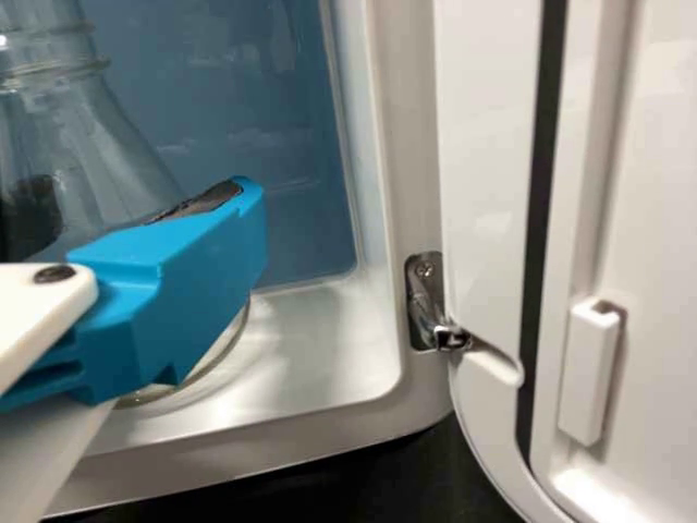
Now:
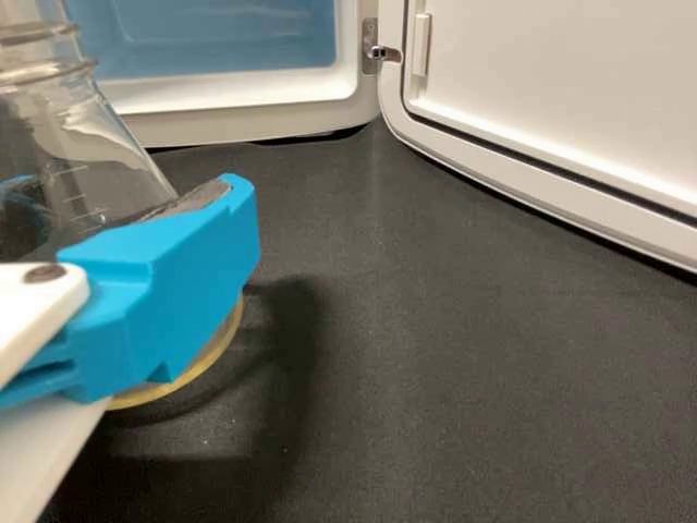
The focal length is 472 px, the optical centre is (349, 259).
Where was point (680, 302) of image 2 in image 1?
out of view
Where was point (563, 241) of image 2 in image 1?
out of view
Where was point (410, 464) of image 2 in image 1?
out of view
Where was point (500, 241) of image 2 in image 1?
out of view
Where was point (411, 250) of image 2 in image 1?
out of view
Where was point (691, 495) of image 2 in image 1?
out of view
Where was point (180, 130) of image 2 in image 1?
out of view
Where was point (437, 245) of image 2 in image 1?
out of view
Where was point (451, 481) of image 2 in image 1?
out of view
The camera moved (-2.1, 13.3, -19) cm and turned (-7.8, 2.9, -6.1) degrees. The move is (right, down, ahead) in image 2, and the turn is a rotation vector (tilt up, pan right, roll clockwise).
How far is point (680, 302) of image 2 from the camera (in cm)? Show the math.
In image 1: out of view, so can't triangulate
Estimated depth ≈ 18.0 cm
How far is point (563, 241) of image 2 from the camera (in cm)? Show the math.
In image 1: out of view, so can't triangulate
Estimated depth ≈ 21.7 cm
